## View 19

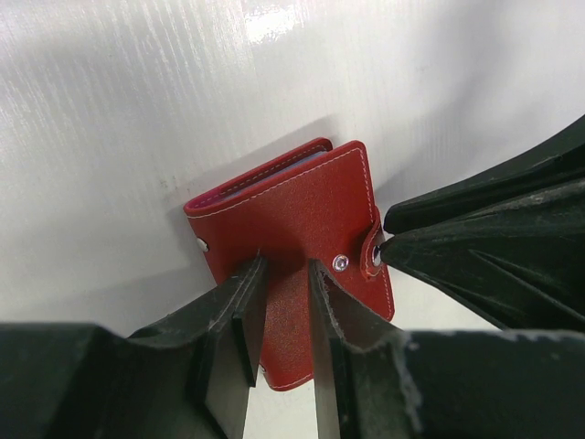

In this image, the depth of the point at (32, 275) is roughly 12.0 cm.
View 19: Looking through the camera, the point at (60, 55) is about 10.8 cm away.
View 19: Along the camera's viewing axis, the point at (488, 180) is 15.0 cm out.
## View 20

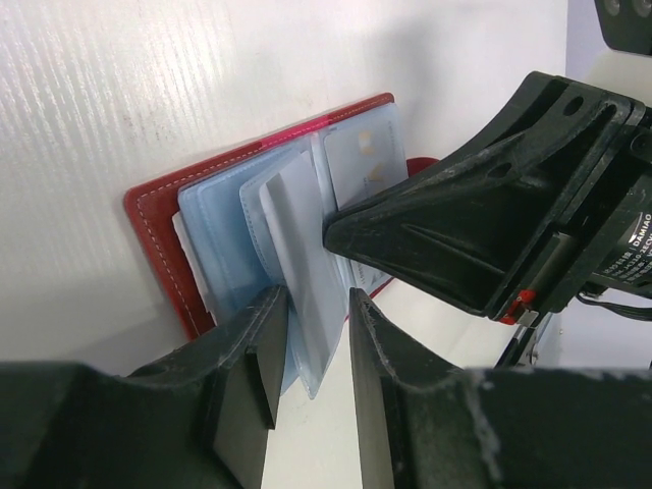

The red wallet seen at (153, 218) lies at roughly 12.9 cm from the camera.
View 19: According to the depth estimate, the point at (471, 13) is 19.8 cm from the camera.
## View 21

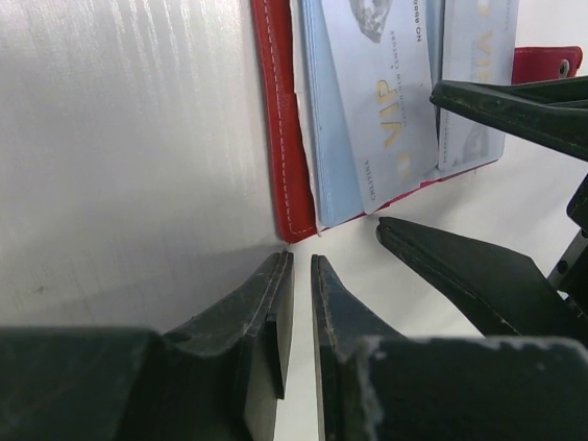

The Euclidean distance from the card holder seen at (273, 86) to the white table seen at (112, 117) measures 5.4 cm.
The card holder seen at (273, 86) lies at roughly 14.2 cm from the camera.
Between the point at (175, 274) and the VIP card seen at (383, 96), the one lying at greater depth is the VIP card seen at (383, 96).
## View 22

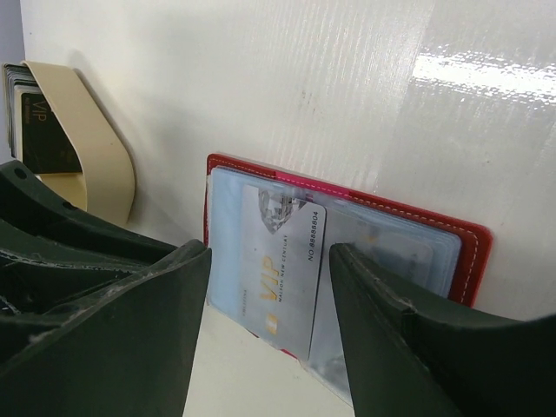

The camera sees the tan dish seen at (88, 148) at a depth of 26.2 cm.
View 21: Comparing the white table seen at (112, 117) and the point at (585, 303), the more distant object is the point at (585, 303).
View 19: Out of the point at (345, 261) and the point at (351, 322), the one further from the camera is the point at (345, 261).
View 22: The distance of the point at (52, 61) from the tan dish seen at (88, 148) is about 19.4 cm.
